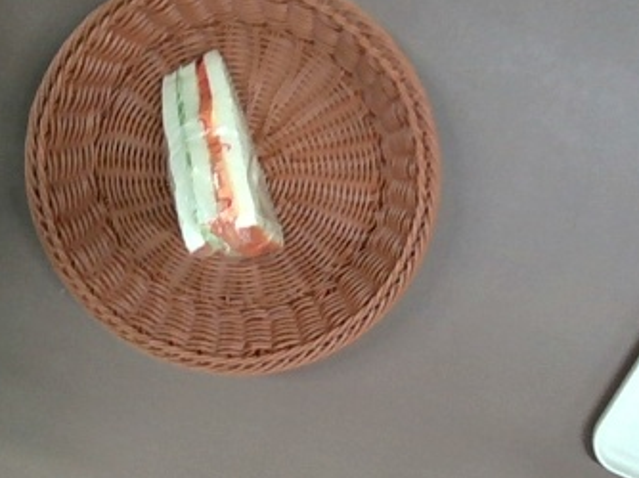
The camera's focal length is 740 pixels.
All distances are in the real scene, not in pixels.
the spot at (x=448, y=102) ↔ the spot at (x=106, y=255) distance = 11 inches
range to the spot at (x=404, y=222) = 21 inches
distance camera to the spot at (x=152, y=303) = 23 inches
